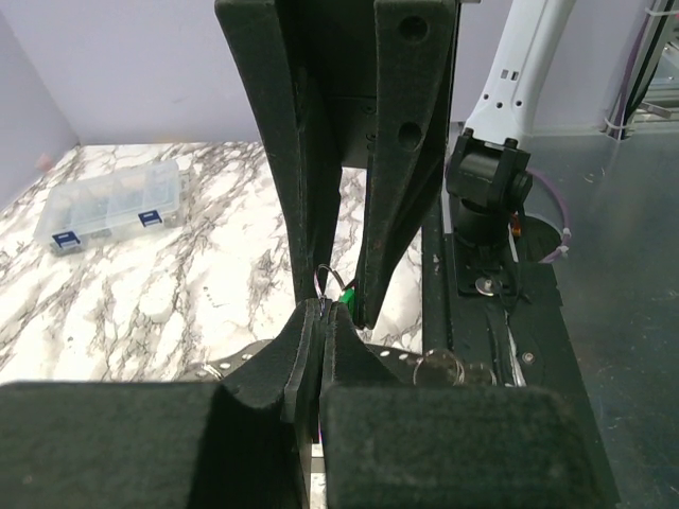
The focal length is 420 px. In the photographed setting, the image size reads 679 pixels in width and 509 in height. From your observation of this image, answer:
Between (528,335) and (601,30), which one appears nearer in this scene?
(528,335)

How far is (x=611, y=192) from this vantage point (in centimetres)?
59.2

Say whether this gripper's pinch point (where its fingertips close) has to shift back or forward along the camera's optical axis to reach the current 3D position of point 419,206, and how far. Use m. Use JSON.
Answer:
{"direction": "forward", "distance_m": 0.034}

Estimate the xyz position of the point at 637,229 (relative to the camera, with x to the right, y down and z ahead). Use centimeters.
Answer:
(38.3, -3.9, 53.6)

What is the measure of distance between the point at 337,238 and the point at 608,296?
33.7cm

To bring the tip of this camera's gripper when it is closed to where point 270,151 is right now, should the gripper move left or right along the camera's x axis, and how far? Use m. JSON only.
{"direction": "left", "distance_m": 0.020}

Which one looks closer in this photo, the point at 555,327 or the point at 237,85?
the point at 555,327

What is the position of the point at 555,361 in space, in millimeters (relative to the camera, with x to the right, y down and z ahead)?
(215, 103, 418)

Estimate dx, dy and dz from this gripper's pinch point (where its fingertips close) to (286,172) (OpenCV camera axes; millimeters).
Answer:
(-14, -51, 5)

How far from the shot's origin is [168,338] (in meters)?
0.483

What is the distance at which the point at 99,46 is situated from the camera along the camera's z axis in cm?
73.5

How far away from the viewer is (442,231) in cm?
57.2

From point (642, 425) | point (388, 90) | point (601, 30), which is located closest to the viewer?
point (388, 90)

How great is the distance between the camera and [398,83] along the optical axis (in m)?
0.126

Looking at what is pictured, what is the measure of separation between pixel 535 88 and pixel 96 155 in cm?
79.8

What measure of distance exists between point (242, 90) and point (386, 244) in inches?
27.69

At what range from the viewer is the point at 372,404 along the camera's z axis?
3.3 centimetres

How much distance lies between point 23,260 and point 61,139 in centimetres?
35.0

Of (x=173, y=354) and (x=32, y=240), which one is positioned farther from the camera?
(x=32, y=240)

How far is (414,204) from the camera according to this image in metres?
0.179

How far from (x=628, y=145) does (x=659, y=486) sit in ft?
1.779

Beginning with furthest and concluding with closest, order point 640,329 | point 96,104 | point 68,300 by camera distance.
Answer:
1. point 96,104
2. point 68,300
3. point 640,329

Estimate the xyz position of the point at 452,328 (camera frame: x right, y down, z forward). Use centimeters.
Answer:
(12.1, 7.6, 46.0)

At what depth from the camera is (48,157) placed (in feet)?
2.654

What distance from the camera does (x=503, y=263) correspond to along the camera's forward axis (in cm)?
51.3

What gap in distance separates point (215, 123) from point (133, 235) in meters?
0.310

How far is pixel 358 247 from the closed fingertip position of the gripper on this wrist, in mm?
417
